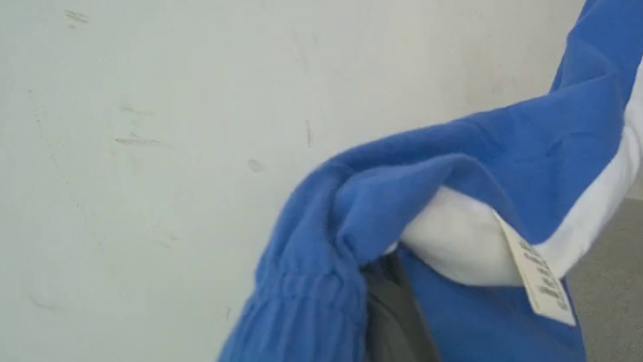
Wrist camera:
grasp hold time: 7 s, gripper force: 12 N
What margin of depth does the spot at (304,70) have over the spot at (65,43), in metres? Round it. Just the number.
0.11

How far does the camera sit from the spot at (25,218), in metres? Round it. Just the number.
0.32

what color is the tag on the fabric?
The tag is off-white with dark markings.

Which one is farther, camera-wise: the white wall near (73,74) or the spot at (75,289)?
spot at (75,289)

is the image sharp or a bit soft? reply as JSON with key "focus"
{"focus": "a bit soft"}

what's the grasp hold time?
The grasp hold time is 7 s.

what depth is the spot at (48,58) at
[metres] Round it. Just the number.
0.30

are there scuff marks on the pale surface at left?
Yes, there are several faint scuff marks on it.

